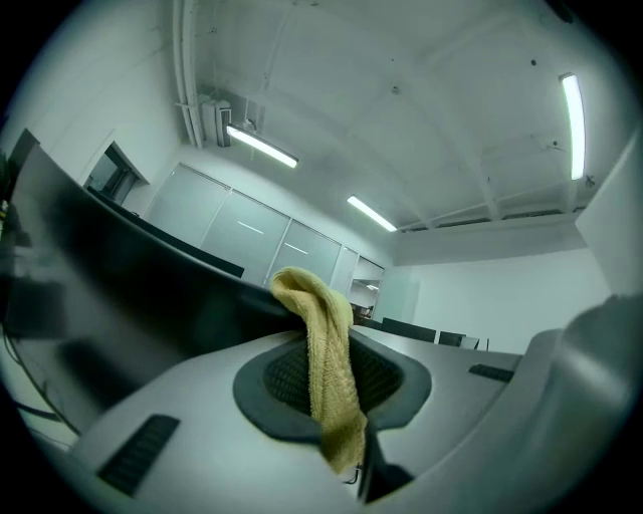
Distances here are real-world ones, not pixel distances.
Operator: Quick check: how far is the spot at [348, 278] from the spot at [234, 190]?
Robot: approximately 2795 mm
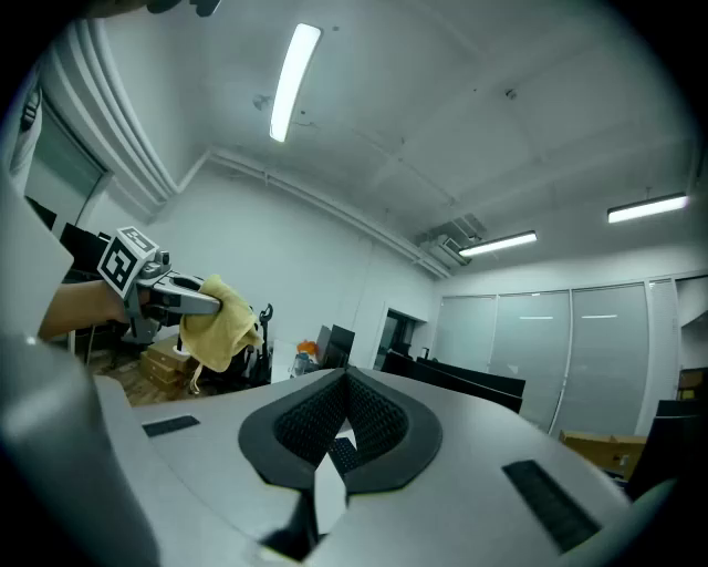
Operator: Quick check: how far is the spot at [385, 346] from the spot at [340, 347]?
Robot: approximately 1898 mm
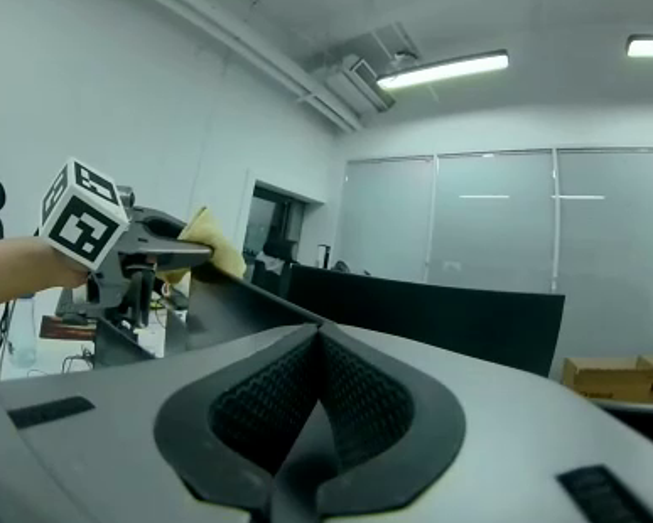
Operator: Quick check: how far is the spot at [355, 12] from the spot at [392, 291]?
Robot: approximately 2819 mm
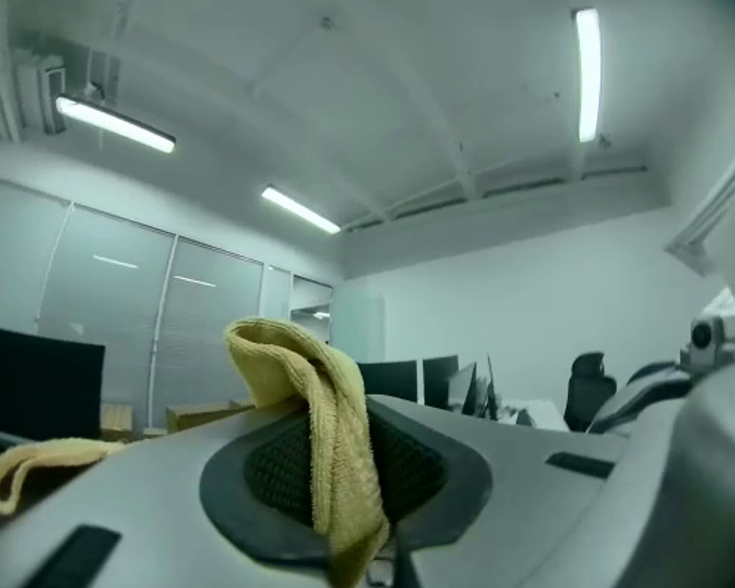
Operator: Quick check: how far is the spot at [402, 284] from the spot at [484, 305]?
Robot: approximately 1245 mm
